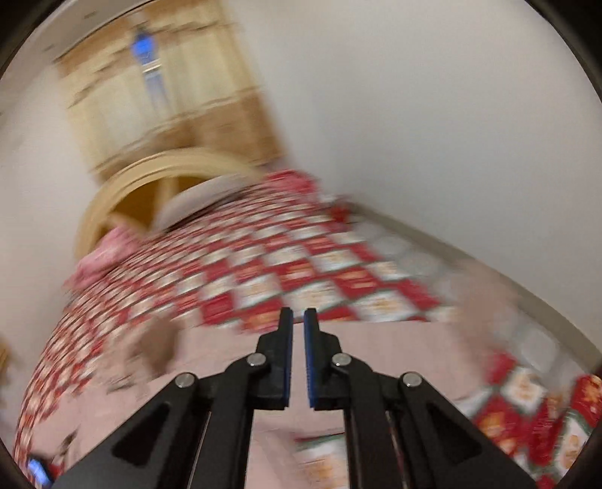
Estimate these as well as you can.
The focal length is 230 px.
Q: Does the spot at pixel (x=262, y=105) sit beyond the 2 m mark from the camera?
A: nope
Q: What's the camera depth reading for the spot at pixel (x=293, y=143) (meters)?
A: 1.67
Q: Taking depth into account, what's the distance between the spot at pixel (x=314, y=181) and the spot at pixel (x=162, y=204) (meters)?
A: 1.13
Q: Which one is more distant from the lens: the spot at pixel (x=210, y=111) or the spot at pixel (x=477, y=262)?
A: spot at pixel (x=210, y=111)
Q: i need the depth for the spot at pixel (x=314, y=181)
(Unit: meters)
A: 1.54
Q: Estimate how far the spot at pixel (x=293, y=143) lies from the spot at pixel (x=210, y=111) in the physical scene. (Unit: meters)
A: 0.70
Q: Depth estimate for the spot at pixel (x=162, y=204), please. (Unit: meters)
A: 1.48
